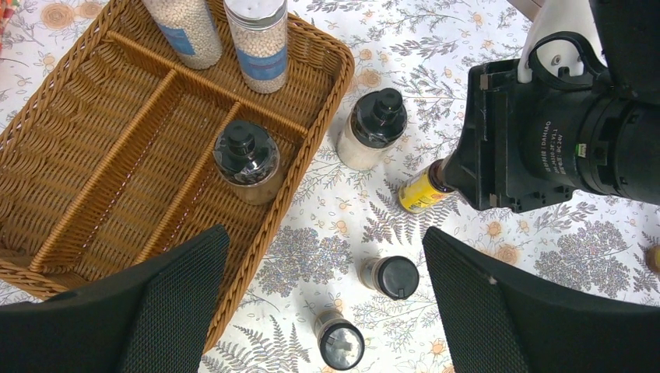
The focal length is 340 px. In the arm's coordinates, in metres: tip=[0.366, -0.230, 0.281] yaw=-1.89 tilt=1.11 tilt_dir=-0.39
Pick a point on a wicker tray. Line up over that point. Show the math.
Wicker tray: at (113, 189)
Where the gripper would land: (297, 254)
Error right in the picture ~ -0.213 m
Error up in the picture ~ 0.069 m
Picture right, in the arm's axes = (cos(yaw), sin(yaw)) = (cos(-1.89), sin(-1.89)) = (-0.314, -0.949)
Picture up, in the arm's axes = (-sin(yaw), cos(yaw)) = (0.949, -0.314)
Move = error right * picture right + error up * picture up = -0.213 * (-0.314, -0.949) + 0.069 * (0.949, -0.314) = (0.132, 0.180) m
Target = tip + move = (0.366, -0.230) + (0.132, 0.180) = (0.498, -0.050) m
Distance to move = sqrt(0.132**2 + 0.180**2) = 0.223 m
Lined up to begin with (within 0.02 m)? 0.223 >= 0.02, so no
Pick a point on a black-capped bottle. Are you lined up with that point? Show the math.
Black-capped bottle: at (377, 122)
Where the gripper would land: (297, 254)
Error right in the picture ~ 0.070 m
Error up in the picture ~ 0.127 m
Picture right, in the arm's axes = (cos(yaw), sin(yaw)) = (cos(-1.89), sin(-1.89)) = (-0.314, -0.949)
Picture up, in the arm's axes = (-sin(yaw), cos(yaw)) = (0.949, -0.314)
Move = error right * picture right + error up * picture up = 0.070 * (-0.314, -0.949) + 0.127 * (0.949, -0.314) = (0.099, -0.106) m
Target = tip + move = (0.366, -0.230) + (0.099, -0.106) = (0.465, -0.336) m
Distance to move = sqrt(0.099**2 + (-0.106)**2) = 0.145 m
Lined up (within 0.02 m)? 0.145 >= 0.02, so no
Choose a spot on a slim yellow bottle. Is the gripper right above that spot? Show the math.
Slim yellow bottle: at (423, 190)
Where the gripper would land: (297, 254)
Error right in the picture ~ 0.129 m
Error up in the picture ~ 0.067 m
Picture right, in the arm's axes = (cos(yaw), sin(yaw)) = (cos(-1.89), sin(-1.89)) = (-0.314, -0.949)
Picture up, in the arm's axes = (-sin(yaw), cos(yaw)) = (0.949, -0.314)
Move = error right * picture right + error up * picture up = 0.129 * (-0.314, -0.949) + 0.067 * (0.949, -0.314) = (0.023, -0.143) m
Target = tip + move = (0.366, -0.230) + (0.023, -0.143) = (0.389, -0.373) m
Distance to move = sqrt(0.023**2 + (-0.143)**2) = 0.145 m
Lined up (within 0.02 m)? 0.145 >= 0.02, so no
